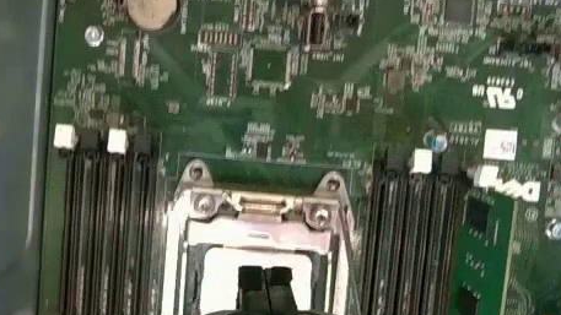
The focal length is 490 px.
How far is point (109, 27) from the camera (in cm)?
19.9
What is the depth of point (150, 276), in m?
0.201
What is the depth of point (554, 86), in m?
0.195
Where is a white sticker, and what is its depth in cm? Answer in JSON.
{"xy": [500, 141], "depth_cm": 19.6}
